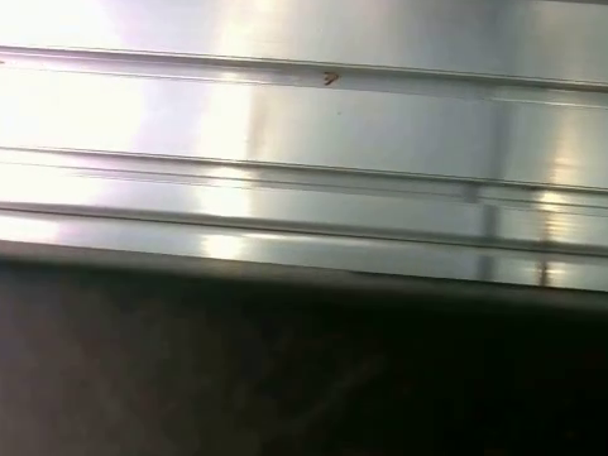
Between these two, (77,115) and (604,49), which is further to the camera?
(77,115)

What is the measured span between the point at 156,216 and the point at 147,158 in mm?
24

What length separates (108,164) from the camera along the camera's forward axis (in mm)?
213

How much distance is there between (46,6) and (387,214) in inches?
6.32

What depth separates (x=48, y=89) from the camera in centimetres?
21.3

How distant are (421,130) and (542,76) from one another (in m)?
0.05

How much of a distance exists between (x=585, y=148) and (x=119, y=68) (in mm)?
189

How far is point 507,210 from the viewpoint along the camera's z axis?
0.20 metres

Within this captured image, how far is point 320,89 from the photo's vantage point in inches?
7.99

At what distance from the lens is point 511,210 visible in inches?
7.71

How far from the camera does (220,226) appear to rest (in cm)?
21.1

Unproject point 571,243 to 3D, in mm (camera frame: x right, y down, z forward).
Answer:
(107, 6, 191)

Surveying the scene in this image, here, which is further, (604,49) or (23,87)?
(23,87)

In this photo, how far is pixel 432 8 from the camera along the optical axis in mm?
199

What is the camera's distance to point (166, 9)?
8.24 inches

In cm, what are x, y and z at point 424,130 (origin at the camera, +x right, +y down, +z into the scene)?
(4.8, -3.8, 19.8)

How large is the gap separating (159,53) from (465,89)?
0.403 ft

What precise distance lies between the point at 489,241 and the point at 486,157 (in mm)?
34

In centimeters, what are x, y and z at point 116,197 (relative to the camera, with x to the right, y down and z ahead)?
(-7.7, -1.2, 21.4)

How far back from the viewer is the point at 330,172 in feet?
0.67

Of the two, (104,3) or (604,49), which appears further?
(104,3)
